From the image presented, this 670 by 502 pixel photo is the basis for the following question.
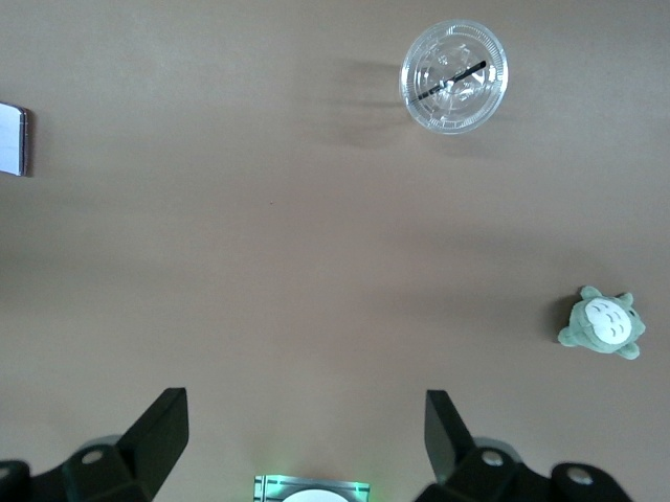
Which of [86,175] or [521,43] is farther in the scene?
[86,175]

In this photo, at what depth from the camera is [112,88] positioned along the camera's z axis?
0.505 meters

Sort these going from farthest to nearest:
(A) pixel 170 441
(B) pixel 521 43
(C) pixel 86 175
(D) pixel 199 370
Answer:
(D) pixel 199 370, (C) pixel 86 175, (B) pixel 521 43, (A) pixel 170 441

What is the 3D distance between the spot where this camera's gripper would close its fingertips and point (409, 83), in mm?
326

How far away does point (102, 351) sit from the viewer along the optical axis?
2.025 ft

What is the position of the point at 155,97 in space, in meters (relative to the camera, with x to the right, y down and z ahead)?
(-0.230, -0.196, 0.509)

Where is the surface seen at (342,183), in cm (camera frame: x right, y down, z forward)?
(0.7, -9.2, 54.1)

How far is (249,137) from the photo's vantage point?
0.523 meters

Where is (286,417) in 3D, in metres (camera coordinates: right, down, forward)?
(-0.083, 0.267, 0.652)

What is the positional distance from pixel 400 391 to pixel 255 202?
0.366 meters

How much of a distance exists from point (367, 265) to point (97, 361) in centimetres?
44.3

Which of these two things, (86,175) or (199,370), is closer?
(86,175)

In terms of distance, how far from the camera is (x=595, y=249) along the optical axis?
22.35 inches

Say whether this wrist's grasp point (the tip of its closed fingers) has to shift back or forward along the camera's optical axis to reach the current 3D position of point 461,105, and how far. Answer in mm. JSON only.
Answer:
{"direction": "forward", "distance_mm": 223}

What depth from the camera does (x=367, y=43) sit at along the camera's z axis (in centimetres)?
49.0

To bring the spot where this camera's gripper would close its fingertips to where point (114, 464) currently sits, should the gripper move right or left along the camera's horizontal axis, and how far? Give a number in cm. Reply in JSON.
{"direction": "left", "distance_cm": 4.7}

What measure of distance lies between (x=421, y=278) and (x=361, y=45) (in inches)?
12.48

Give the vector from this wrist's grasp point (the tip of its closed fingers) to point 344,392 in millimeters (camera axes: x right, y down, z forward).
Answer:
(22, 161, 474)

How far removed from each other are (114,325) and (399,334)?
42.7 centimetres

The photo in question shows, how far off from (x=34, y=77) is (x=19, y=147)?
90mm

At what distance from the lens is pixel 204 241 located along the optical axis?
0.565 metres

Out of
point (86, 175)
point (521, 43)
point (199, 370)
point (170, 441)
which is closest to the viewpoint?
point (170, 441)

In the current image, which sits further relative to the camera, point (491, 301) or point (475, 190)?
point (491, 301)

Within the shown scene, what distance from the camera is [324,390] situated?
63.6 cm

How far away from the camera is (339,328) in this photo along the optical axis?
0.604 m

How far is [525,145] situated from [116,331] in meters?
0.638

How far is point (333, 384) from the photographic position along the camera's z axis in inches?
24.92
